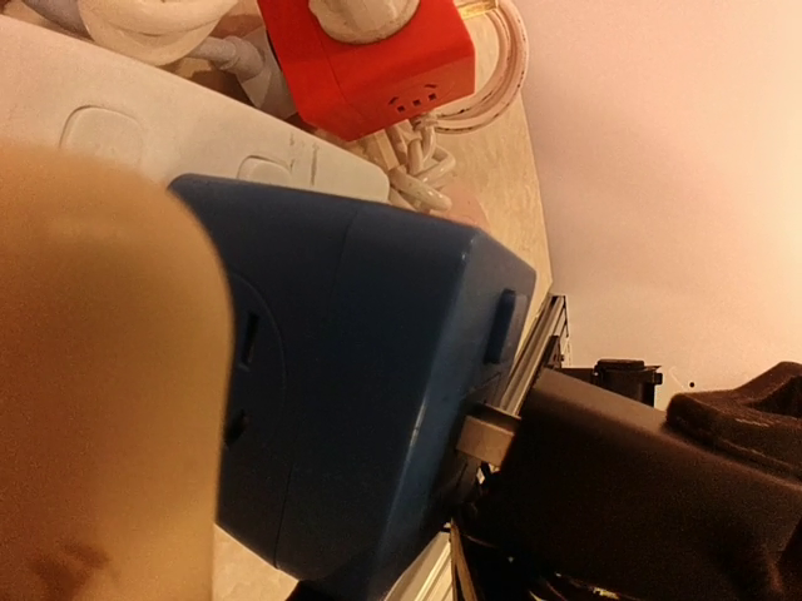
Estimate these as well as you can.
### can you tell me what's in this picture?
it's a tilted close-up of a blue adapter with a plug going into its side, next to a white power strip, a red adapter and some white cords, with a blurry orange-yellow shape in front and a dark gripper part on the right.

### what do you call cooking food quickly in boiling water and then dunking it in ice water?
blanching

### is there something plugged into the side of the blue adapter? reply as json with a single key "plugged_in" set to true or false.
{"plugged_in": true}

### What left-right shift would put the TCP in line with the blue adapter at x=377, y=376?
Left: 0.4 cm

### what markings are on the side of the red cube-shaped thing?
a few small dark slots

